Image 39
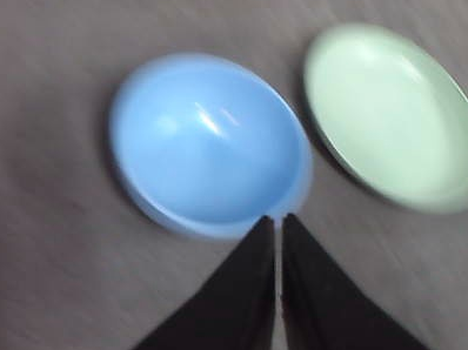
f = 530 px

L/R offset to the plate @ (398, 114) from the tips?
Right by 4.6 inches
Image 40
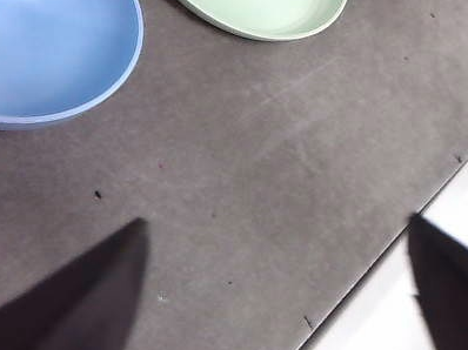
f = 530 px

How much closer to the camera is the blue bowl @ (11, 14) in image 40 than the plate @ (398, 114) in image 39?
7.9 inches
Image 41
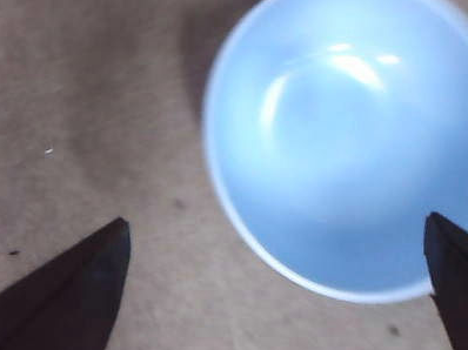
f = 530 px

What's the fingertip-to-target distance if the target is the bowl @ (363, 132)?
6.0 inches
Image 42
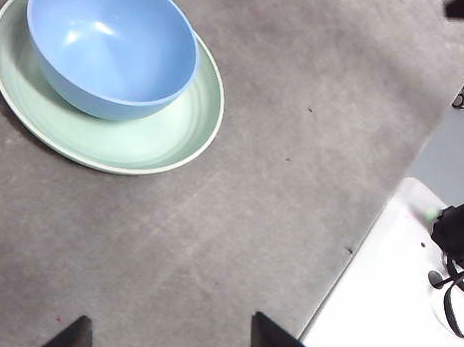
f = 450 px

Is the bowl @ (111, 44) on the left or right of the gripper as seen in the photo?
Left
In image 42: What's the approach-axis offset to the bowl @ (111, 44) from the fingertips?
13.3 inches
